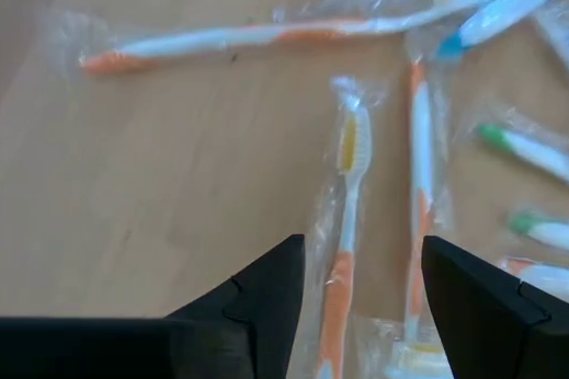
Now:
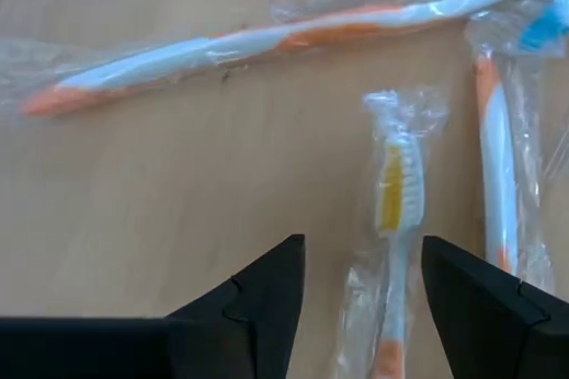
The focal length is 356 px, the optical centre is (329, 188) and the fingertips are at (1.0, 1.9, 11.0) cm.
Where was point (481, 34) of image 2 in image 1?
[414, 45]
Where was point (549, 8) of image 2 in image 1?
[455, 32]
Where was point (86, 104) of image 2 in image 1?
[131, 68]
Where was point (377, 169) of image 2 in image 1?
[339, 127]
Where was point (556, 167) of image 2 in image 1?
[459, 137]
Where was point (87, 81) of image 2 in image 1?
[137, 50]
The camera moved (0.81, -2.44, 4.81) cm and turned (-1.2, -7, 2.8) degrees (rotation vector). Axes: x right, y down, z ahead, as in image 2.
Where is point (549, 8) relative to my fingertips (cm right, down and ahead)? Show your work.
Match in image 1: (455, 32)
Lens distortion: small
Corrected for the turn = (455, 32) rotated by (1.2, 7, -2.8) degrees = (499, 7)
Disparity in x = 499 - 549 = -50 px
Pixels from centre = 499 - 329 = 170 px
Depth = (focal length * move right - pixels from centre * move ahead) / disparity = (356 * 0.81 - 170 * 4.81) / (-50) = (288.36 - 817.7) / (-50) = -529.34 / (-50) = 10.6 cm
Right of the camera = (x - centre x) * depth / focal length = (549 - 329) * 10.6 / 356 = 6.6 cm
Down from the camera = (y - centre y) * depth / focal length = (8 - 188) * 10.6 / 356 = -5.4 cm
From the fingertips = (right, down, depth) - fingertips = (6.6, -5.4, 10.6) - (1.0, 1.9, 11.0) = (5.6, -7.3, -0.4) cm
Between the fingers? no
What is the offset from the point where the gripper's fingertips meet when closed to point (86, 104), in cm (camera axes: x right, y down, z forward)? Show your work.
Match in image 1: (131, 68)
Lens distortion: small
Corrected for the turn = (131, 68) rotated by (1.2, 7, -2.8) degrees = (178, 75)
Disparity in x = 178 - 86 = 92 px
Pixels from centre = 178 - 329 = -151 px
Depth = (focal length * move right - pixels from centre * move ahead) / disparity = (356 * 0.81 - (-151) * 4.81) / 92 = (288.36 - (-726.31)) / 92 = 1014.67 / 92 = 11.0 cm
Right of the camera = (x - centre x) * depth / focal length = (86 - 329) * 11.0 / 356 = -7.5 cm
Down from the camera = (y - centre y) * depth / focal length = (104 - 188) * 11.0 / 356 = -2.6 cm
From the fingertips = (right, down, depth) - fingertips = (-7.5, -2.6, 11.0) - (1.0, 1.9, 11.0) = (-8.5, -4.5, 0.0) cm
Between the fingers? no
